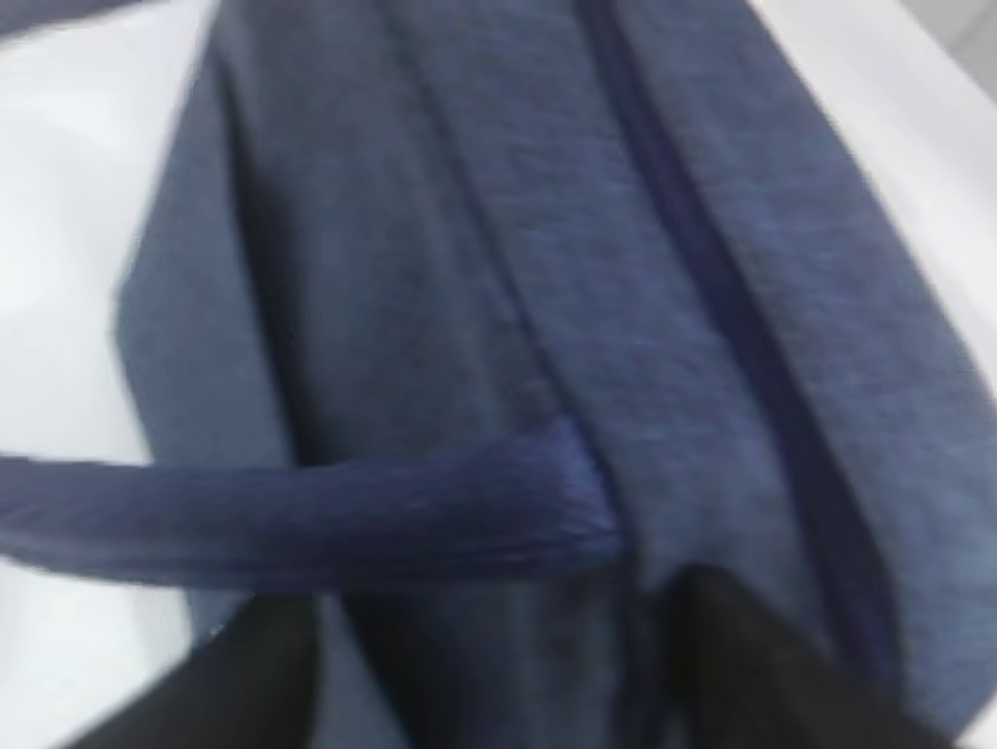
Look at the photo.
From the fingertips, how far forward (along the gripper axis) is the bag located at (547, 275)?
about 2.2 centimeters

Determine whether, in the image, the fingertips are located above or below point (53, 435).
below

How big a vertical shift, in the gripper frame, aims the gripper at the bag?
up 4.4 centimeters

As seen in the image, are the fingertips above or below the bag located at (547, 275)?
below

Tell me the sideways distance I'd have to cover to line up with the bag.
right 0.7 centimeters

